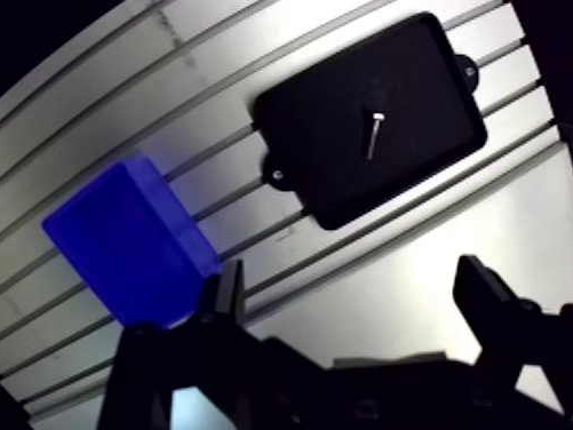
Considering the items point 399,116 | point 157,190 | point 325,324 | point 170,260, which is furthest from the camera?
point 325,324

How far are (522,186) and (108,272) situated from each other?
17.79 inches

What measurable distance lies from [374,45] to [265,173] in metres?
0.16

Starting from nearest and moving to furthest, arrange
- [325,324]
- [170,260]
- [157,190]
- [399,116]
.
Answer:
[157,190], [399,116], [170,260], [325,324]

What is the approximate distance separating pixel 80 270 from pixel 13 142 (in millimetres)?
165

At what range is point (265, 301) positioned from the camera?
0.47m

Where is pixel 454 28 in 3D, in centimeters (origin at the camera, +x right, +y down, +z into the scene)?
(17.2, -19.0, 39.4)

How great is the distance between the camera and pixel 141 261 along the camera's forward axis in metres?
0.45

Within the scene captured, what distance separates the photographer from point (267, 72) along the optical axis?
0.40 m

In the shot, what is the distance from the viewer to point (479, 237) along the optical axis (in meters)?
0.46

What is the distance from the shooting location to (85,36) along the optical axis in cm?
36.9

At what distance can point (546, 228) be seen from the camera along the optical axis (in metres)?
0.46

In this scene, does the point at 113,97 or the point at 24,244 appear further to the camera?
the point at 24,244

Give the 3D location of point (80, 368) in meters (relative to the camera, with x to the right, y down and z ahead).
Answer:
(-0.259, 0.194, 0.486)

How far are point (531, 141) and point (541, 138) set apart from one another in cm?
1.5

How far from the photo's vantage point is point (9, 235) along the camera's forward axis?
0.43 m

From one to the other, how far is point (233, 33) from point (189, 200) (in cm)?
16.9

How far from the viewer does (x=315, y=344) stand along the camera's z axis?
48.4cm

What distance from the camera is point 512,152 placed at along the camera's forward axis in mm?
440

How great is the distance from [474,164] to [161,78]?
33.2 centimetres

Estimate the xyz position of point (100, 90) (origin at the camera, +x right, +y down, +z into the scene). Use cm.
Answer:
(-18.1, -12.2, 38.9)

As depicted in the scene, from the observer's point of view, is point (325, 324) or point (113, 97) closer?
point (113, 97)

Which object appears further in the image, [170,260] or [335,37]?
[170,260]
